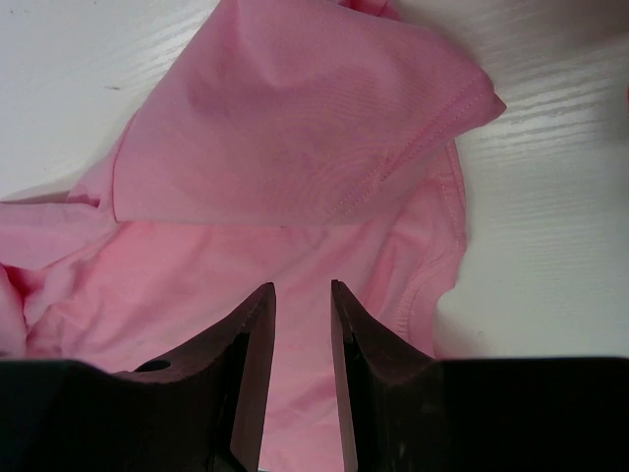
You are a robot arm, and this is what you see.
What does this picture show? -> A black two-fingered gripper is held over a crumpled, partly folded piece of pink fabric on a pale surface.
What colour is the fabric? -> The fabric is pink.
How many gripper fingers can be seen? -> Two fingers
distance from camera to the spot @ (393, 118) in mm? -> 161
For this image, determine the depth of point (589, 184). (Unit: mm) -> 188
